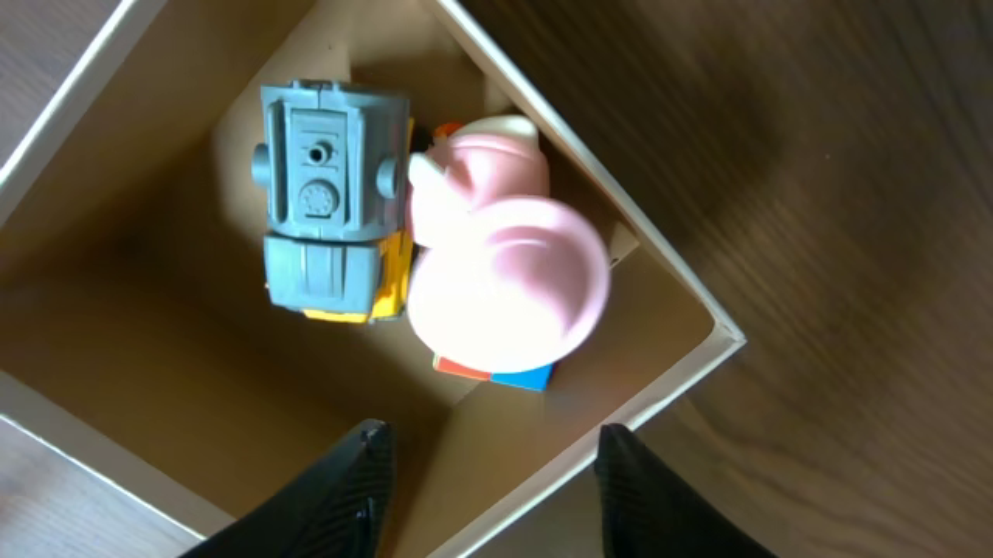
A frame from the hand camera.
[request] Can you see if the grey-and-yellow toy truck at (329,161) is left of the fingertips? Yes or no?
[reply] Yes
[request] How far is the pink toy at (512,276) from my fingertips (centimeters)? Digits only.
[reply] 7.3
[request] the depth at the grey-and-yellow toy truck at (329,161) (centimeters)? Digits only.
[reply] 16.2
[request] In the gripper's frame of reference, is the grey-and-yellow toy truck at (329,161) up or down from the jaws' axis, and how much (centimeters)? Digits only. Positive means down.
[reply] -3.8
